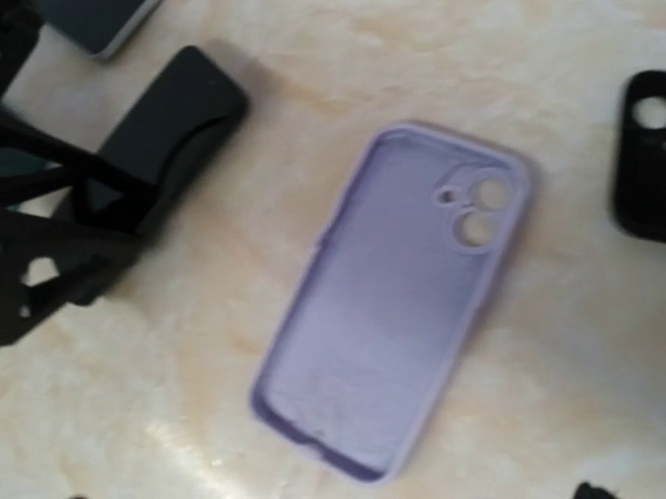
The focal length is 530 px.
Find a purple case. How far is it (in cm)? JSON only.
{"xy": [359, 361], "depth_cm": 22.5}
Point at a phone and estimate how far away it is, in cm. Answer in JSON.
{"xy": [98, 25], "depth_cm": 33.7}
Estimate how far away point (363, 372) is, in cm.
22.3
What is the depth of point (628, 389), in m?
0.19
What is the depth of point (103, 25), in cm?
33.5
